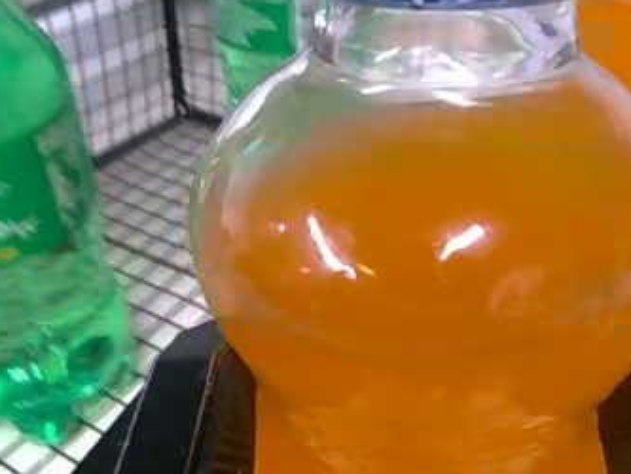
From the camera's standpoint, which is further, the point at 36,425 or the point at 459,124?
the point at 36,425

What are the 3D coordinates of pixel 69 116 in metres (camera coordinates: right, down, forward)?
(-0.068, -0.033, 0.207)

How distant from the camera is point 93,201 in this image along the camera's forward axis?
228 mm

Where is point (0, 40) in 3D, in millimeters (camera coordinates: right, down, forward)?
(-78, -48, 186)

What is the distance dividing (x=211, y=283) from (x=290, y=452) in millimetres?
23

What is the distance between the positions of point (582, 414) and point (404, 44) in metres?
0.044

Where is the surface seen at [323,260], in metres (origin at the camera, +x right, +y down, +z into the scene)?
(0.001, 0.002, 0.070)

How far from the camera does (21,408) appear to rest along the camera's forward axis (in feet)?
0.746

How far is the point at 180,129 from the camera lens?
41.4 cm

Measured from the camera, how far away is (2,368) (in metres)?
0.217

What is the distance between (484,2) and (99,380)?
21.3 cm

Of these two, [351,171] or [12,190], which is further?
[12,190]

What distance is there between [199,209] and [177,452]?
27 mm

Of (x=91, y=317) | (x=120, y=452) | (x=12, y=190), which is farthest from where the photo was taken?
(x=91, y=317)

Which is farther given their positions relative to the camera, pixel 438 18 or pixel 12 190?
pixel 12 190

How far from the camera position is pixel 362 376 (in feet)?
0.237

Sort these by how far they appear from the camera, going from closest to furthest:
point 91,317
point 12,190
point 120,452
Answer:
point 120,452 < point 12,190 < point 91,317

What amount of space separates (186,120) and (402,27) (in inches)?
14.34

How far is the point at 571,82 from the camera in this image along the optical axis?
2.97 inches

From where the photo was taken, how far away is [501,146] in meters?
0.070

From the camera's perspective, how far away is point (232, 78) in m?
0.323

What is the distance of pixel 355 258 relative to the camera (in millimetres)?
69
